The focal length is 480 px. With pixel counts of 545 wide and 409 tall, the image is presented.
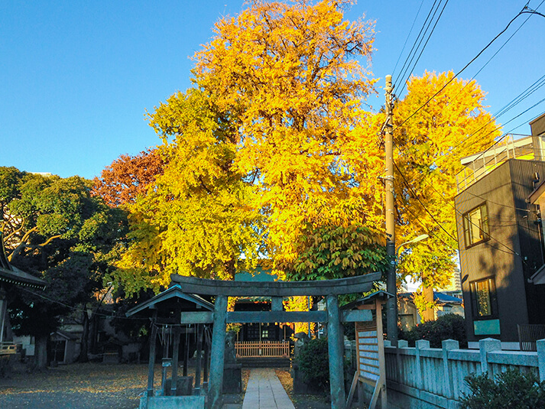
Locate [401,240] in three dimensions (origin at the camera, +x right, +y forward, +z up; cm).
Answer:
(775, 2839, -215)

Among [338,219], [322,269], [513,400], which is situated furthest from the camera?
[338,219]

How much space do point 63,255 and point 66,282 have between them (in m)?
3.24

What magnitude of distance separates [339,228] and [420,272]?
1476cm

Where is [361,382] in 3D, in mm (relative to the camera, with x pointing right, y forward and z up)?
(2360, 12610, -4737)

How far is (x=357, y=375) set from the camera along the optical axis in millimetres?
12768

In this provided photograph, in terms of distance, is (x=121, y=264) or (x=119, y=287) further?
(x=119, y=287)

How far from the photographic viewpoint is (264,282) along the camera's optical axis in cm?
1004

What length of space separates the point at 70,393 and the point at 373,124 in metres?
17.5

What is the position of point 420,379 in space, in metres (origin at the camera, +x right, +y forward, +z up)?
(3.43, 10.94, -4.05)

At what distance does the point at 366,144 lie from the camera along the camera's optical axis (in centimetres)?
2184

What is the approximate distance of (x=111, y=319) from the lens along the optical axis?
40.0 m

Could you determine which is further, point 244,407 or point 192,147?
point 192,147

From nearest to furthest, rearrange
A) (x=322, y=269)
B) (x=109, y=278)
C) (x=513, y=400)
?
1. (x=513, y=400)
2. (x=322, y=269)
3. (x=109, y=278)

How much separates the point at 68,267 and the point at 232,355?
13.8 m

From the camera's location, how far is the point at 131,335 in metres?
36.7

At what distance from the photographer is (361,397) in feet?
40.0

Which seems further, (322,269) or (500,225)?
(500,225)

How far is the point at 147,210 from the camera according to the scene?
87.6 feet

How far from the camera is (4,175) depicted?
28.7 metres

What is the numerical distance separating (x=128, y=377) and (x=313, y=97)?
17.8m

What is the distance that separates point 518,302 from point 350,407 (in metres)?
10.3

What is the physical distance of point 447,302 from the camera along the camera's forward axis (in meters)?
42.3
